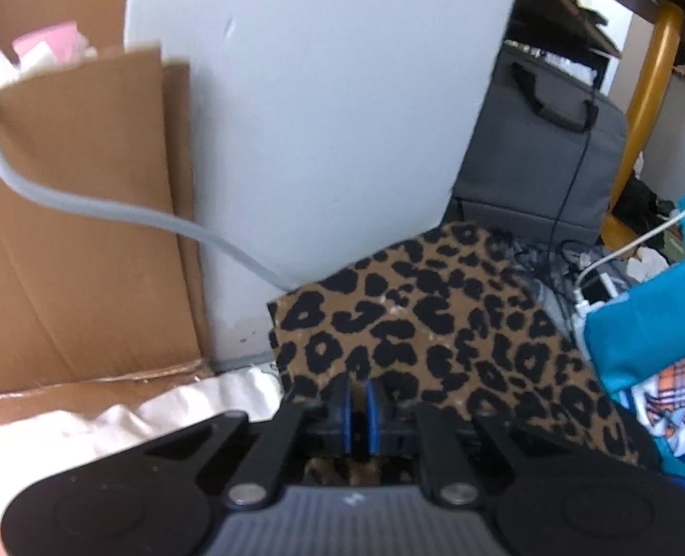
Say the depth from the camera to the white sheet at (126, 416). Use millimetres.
182 millimetres
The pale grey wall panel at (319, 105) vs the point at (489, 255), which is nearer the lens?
The pale grey wall panel at (319, 105)
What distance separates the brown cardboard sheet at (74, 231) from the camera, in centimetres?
15.2 centimetres
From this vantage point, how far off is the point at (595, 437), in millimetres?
159 millimetres
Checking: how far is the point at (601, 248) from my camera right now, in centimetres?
56.6 centimetres
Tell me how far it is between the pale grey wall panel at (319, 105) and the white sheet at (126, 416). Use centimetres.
21.7 centimetres
